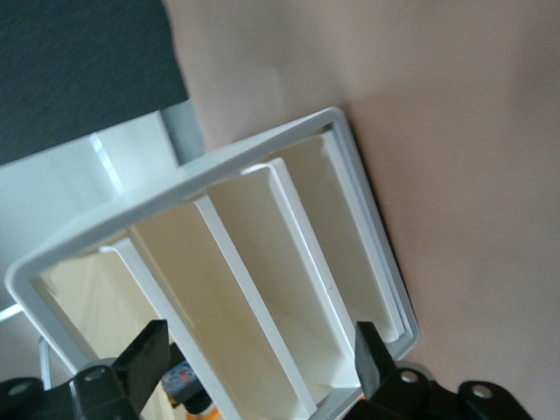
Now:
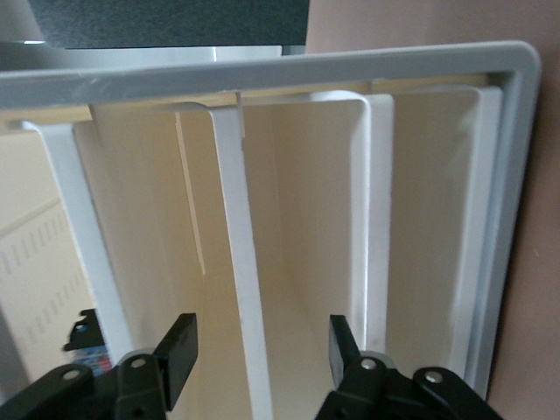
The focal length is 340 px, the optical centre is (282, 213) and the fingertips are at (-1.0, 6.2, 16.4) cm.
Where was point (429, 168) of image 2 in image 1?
[317, 180]
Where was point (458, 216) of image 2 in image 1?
[343, 200]
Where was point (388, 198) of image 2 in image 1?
[302, 207]
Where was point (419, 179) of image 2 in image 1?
[315, 188]
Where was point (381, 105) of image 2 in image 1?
[278, 164]
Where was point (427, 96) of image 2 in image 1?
[298, 146]
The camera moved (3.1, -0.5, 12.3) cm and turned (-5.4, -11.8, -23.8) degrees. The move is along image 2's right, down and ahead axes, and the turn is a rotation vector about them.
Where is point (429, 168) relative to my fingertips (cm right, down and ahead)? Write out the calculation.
In image 1: (317, 180)
Lens distortion: small
Corrected for the turn = (317, 180) rotated by (5.4, 11.8, 23.8) degrees = (407, 179)
Parallax in x = 407 - 429 = -22 px
Pixels from centre = 407 - 282 = 125 px
Depth = (focal length * move right - pixels from centre * move ahead) / parallax = (340 * 3.1 - 125 * 12.3) / (-22) = (1054 - 1537.5) / (-22) = -483.5 / (-22) = 22.0 cm
Right of the camera = (x - centre x) * depth / focal length = (429 - 282) * 22.0 / 340 = 9.5 cm
Down from the camera = (y - centre y) * depth / focal length = (168 - 213) * 22.0 / 340 = -2.9 cm
Offset = (right, down, depth) - fingertips = (9.5, -2.9, 22.0) - (-1.0, 6.2, 16.4) = (10.5, -9.1, 5.6) cm
Is that point where the fingertips would close? no
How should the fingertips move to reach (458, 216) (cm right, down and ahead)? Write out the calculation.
In image 1: (343, 200)
Lens distortion: small, but there's too little parallax to triangulate reliably
Estimated depth ≈ 20.5 cm
Right of the camera = (x - centre x) * depth / focal length = (458 - 282) * 20.5 / 340 = 10.6 cm
Down from the camera = (y - centre y) * depth / focal length = (216 - 213) * 20.5 / 340 = 0.2 cm
Offset = (right, down, depth) - fingertips = (10.6, 0.2, 20.5) - (-1.0, 6.2, 16.4) = (11.6, -6.0, 4.1) cm
Is that point where the fingertips would close? no
